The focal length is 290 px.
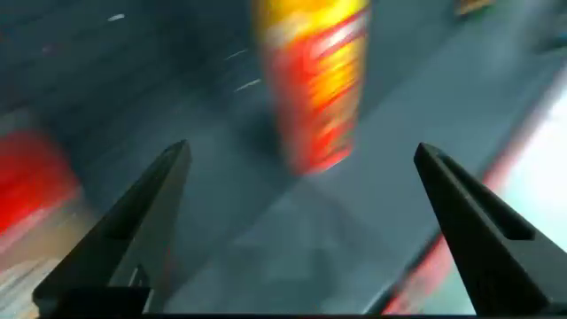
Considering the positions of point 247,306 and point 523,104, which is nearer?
point 247,306

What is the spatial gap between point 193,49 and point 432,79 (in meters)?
0.308

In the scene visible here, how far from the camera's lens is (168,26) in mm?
294

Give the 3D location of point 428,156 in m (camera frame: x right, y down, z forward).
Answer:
(0.058, -0.003, 0.114)

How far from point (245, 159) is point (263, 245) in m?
0.111

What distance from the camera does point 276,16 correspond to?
195mm

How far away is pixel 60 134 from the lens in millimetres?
277

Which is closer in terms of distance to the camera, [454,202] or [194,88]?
[454,202]

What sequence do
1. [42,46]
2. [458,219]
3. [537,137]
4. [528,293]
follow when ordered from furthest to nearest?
[537,137] → [42,46] → [458,219] → [528,293]

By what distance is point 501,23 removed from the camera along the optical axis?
0.436 metres

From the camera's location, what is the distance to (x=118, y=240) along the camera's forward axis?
7.6cm

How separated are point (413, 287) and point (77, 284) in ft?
0.872

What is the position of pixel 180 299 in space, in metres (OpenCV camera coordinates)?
(-0.095, 0.127, 0.272)

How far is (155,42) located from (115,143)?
118 mm

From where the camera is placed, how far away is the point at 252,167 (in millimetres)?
346

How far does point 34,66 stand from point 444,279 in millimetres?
409

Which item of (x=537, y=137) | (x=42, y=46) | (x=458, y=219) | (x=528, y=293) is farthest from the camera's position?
(x=537, y=137)

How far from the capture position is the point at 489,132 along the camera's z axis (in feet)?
1.074

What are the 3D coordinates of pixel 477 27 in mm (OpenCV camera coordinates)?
(298, -209, 439)

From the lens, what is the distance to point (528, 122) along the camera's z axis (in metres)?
0.328

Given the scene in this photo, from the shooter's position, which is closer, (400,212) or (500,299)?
(500,299)

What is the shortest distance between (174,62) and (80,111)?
0.104 metres

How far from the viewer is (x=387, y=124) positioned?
353mm
